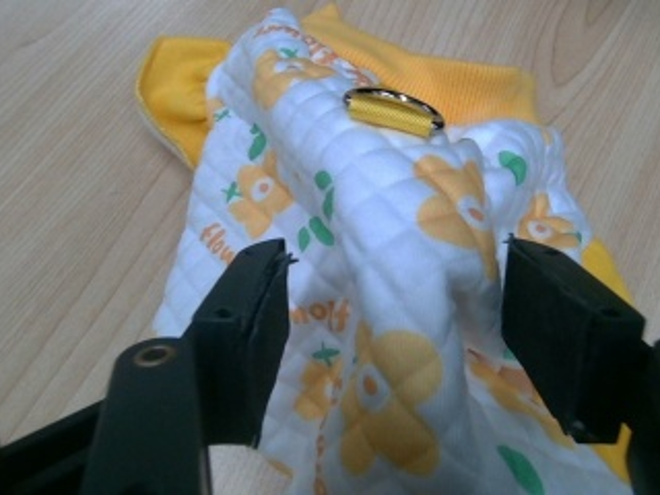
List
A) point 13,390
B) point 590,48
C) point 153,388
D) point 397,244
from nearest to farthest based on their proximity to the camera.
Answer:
point 153,388, point 397,244, point 13,390, point 590,48

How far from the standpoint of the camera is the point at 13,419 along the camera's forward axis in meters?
0.166

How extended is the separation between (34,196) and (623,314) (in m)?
0.212

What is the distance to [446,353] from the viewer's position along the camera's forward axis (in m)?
0.079

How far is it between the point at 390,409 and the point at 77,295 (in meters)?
0.148

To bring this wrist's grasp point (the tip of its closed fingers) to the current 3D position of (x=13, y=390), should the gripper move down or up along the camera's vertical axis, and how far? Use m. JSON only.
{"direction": "down", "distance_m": 0.045}

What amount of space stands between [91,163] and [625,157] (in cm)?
22.7

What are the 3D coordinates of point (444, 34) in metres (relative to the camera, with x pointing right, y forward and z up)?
(0.053, 0.205, 0.099)

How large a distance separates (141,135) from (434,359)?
0.170 meters

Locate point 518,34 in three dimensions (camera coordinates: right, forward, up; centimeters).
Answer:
(8.8, 20.3, 9.9)

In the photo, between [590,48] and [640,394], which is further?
[590,48]

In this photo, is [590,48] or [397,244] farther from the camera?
[590,48]

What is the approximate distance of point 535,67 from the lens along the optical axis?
0.197m

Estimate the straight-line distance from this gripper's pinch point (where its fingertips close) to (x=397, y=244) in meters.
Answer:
0.029

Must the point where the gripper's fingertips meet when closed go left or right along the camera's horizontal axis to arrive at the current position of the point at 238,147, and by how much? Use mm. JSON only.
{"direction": "left", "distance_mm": 49}

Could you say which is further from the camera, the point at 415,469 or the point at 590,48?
the point at 590,48

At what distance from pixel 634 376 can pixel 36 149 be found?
0.743ft

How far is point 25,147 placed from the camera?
19.9 centimetres

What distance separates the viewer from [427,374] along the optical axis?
0.254 feet

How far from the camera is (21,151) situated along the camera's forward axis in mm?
198

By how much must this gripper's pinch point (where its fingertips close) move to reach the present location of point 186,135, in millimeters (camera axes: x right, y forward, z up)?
(-74, 76, 54)

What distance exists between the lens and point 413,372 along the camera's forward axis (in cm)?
7.8

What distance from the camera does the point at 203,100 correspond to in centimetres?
18.8

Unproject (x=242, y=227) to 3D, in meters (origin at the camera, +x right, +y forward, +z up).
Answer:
(-0.031, 0.159, 0.007)

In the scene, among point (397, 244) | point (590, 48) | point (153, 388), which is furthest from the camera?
point (590, 48)

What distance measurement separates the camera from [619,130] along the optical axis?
187 millimetres
